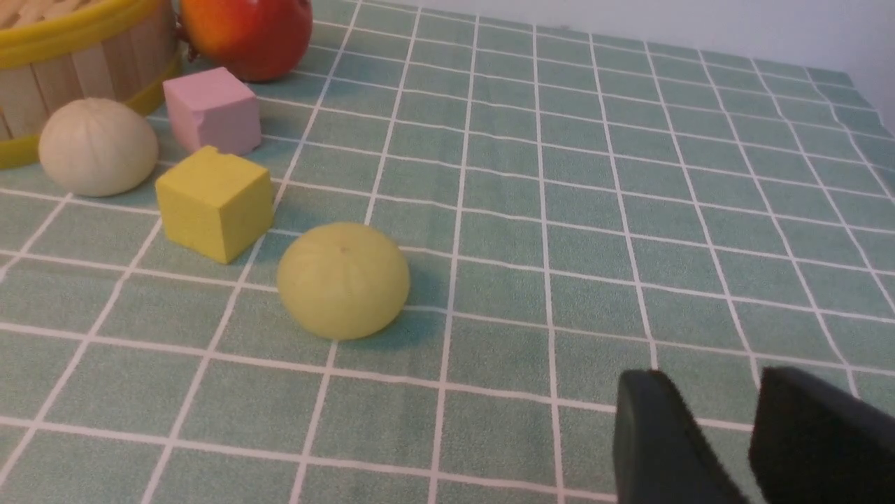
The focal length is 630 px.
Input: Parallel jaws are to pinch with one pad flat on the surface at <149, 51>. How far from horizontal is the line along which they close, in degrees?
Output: approximately 2 degrees
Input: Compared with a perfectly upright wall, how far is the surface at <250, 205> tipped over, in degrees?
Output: approximately 0 degrees
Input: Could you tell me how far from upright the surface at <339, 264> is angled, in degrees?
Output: approximately 72 degrees
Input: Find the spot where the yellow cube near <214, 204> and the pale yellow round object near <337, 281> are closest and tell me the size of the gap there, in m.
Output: approximately 0.035m
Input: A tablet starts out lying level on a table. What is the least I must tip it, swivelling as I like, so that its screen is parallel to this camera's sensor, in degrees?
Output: approximately 48 degrees
